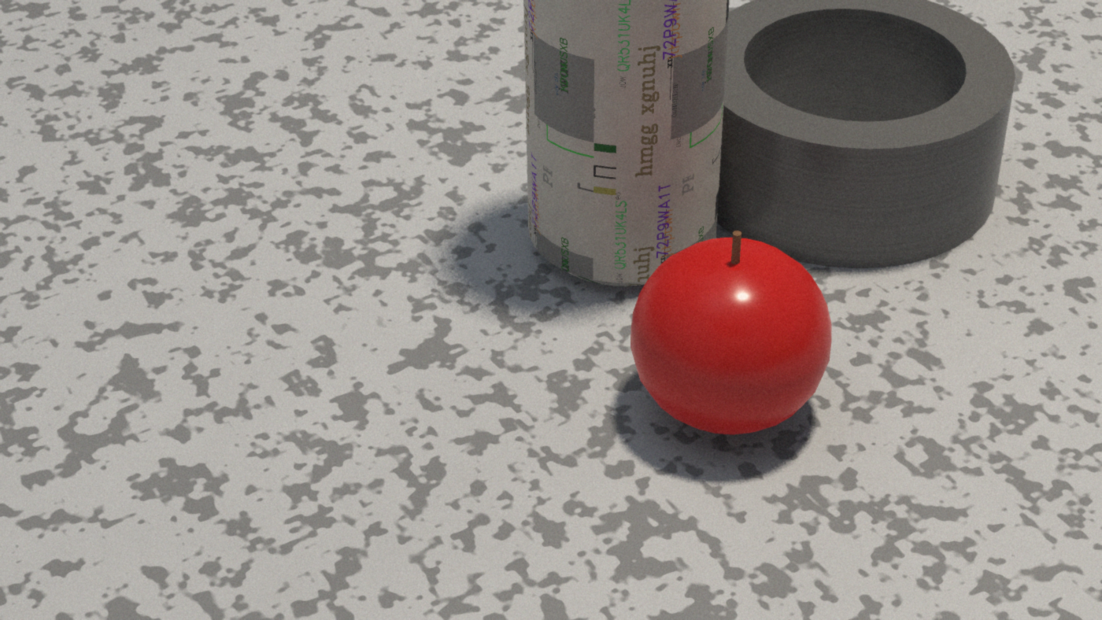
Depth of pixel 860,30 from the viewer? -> 67.0 centimeters
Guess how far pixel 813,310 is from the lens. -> 53.3 centimeters
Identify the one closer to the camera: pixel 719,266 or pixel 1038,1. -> pixel 719,266
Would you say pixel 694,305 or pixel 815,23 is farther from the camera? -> pixel 815,23
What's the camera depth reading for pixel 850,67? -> 68.0 centimeters
